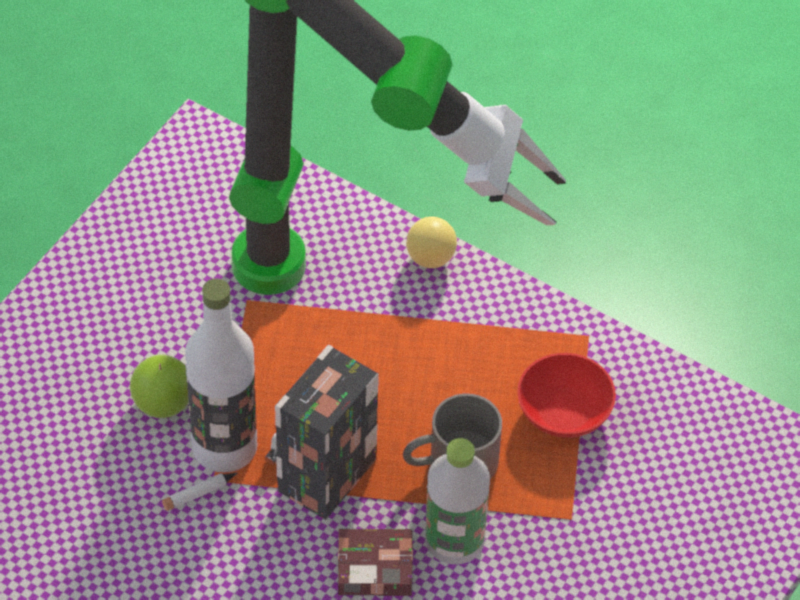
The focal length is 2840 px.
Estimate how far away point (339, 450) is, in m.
3.167
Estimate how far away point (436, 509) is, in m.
3.140
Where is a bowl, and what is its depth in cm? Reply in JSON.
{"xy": [566, 394], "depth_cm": 334.9}
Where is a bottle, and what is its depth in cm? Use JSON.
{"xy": [457, 504], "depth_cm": 311.3}
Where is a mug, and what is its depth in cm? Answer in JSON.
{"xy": [462, 423], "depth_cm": 330.3}
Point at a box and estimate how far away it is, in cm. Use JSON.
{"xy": [375, 562], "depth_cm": 318.3}
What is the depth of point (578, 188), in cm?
469.6
